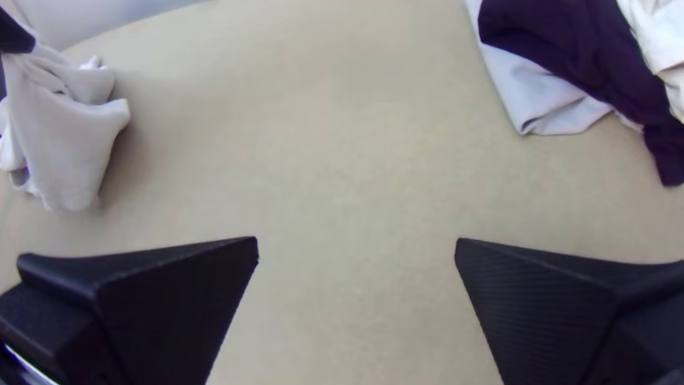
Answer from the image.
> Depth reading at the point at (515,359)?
68 millimetres
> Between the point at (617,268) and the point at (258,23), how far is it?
423 millimetres
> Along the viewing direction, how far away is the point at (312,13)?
350 millimetres
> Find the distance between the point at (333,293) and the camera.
212 millimetres
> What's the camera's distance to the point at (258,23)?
361 millimetres
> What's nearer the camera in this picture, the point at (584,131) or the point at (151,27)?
the point at (584,131)
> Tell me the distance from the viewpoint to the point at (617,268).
48 millimetres
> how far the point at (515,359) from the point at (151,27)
617 millimetres
